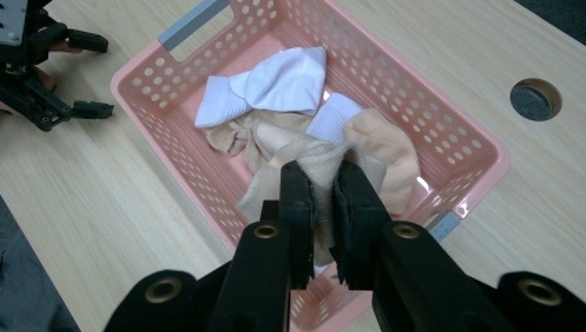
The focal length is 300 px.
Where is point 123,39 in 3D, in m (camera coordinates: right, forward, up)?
(-0.224, 0.396, 0.168)

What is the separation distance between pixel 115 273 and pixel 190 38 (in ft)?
0.96

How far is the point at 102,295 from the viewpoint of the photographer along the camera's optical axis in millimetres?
318

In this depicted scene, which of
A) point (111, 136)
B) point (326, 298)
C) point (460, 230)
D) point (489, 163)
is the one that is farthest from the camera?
point (111, 136)

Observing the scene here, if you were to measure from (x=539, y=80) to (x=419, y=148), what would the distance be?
15.3 cm

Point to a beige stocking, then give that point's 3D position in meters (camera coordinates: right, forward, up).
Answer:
[314, 165], at (0.007, 0.102, 0.000)

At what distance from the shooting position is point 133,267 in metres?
0.32

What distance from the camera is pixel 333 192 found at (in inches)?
3.80

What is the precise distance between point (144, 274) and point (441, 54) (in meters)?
0.41

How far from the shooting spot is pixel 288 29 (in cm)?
36.6

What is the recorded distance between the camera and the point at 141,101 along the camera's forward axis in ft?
1.02

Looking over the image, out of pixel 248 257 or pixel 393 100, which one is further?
pixel 393 100

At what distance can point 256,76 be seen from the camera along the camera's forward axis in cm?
32.2

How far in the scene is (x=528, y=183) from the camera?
29.6 centimetres

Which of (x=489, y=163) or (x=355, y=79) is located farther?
(x=355, y=79)

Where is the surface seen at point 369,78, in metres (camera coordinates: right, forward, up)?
(0.079, 0.306, 0.089)

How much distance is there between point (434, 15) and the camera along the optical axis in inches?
13.81
